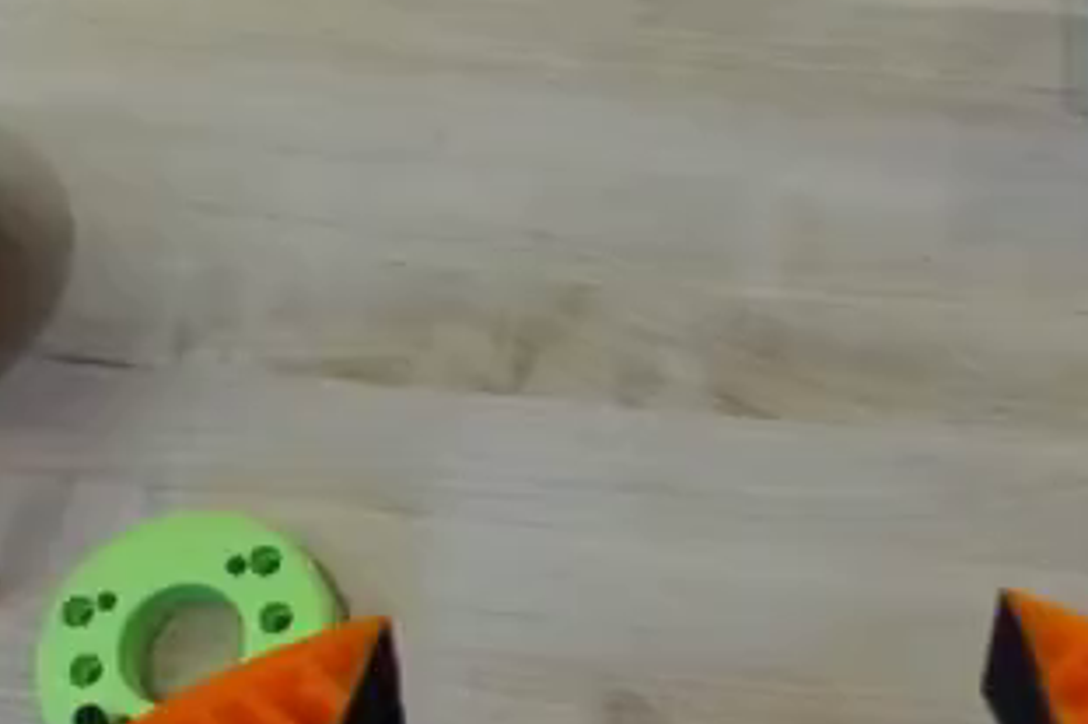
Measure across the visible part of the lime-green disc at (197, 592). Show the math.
True size ≈ 8.5 cm
Edges: (36, 669), (298, 544)
Apparent size = √((298 - 36)² + (669 - 544)²) = 290 px
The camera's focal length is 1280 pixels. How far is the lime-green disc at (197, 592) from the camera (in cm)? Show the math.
Distance = focal length · true size / apparent size = 1280 · 8.5 / 290 = 37.5 cm
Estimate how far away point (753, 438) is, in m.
0.428
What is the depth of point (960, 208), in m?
0.456
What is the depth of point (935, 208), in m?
0.457
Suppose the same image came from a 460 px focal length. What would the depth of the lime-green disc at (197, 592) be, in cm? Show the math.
Distance = focal length · true size / apparent size = 460 · 8.5 / 290 = 13.5 cm
